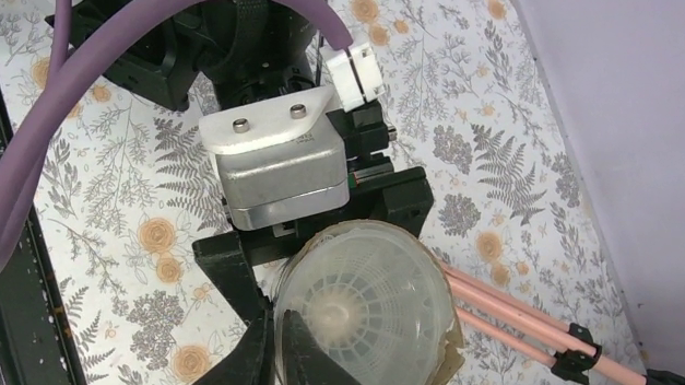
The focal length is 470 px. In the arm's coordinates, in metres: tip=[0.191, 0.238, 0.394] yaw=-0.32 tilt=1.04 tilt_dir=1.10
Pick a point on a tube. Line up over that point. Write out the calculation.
Tube: at (105, 54)
Spot straight below the gripper: (202, 328)
Offset right in the image ≈ -0.050 m
Offset up in the image ≈ 0.062 m
Image right, in the arm's axes = (cos(yaw), sin(yaw)) = (cos(-0.32), sin(-0.32)) = (0.949, -0.315)
Image up, in the arm's axes = (-sin(yaw), cos(yaw)) = (0.315, 0.949)
Move = offset right × image right + offset up × image up = -0.050 × (0.949, -0.315) + 0.062 × (0.315, 0.949) = (-0.028, 0.075) m
Target = tip + move = (0.191, 0.238) + (-0.028, 0.075) = (0.163, 0.313) m
Distance to move = √((-0.028)² + 0.075²) = 0.080 m
Already lined up (within 0.02 m)? 0.080 ≥ 0.02, so no
